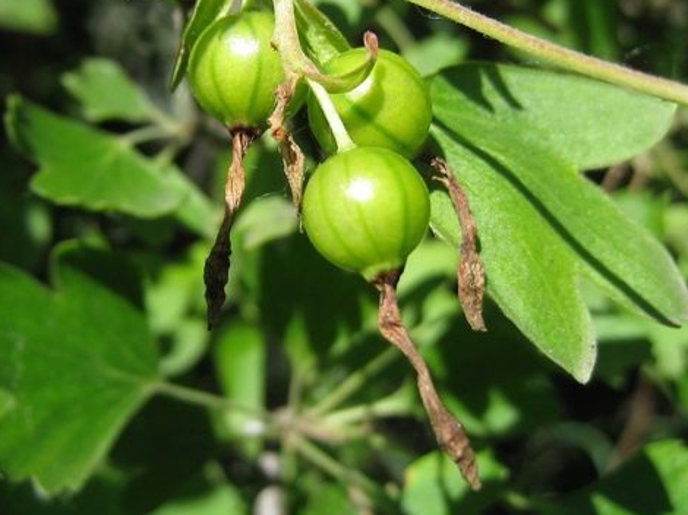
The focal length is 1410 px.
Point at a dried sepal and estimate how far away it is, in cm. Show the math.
Pixel: (425, 381)
Opposite edges: (375, 278), (477, 489)
Apparent size = √((477 − 375)² + (489 − 278)²) = 234 px
Actual size ≈ 1.4 cm
Distance from the camera = focal length × actual size / apparent size = 1410 × 1.4 / 234 = 8.4 cm
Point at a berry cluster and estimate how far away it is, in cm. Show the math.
Pixel: (359, 168)
Opposite edges: (218, 19), (423, 233)
Apparent size = √((423 − 218)² + (233 − 19)²) = 296 px
Actual size ≈ 1.9 cm
Distance from the camera = focal length × actual size / apparent size = 1410 × 1.9 / 296 = 9.1 cm
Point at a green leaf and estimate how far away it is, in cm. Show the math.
Pixel: (551, 205)
Opposite edges: (475, 68), (595, 357)
Apparent size = √((595 − 475)² + (357 − 68)²) = 313 px
Actual size ≈ 2.3 cm
Distance from the camera = focal length × actual size / apparent size = 1410 × 2.3 / 313 = 10.4 cm
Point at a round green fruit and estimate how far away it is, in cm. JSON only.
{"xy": [366, 209], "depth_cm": 8.5}
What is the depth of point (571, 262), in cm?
10.2
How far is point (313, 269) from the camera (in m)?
0.136
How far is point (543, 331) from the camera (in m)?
0.097
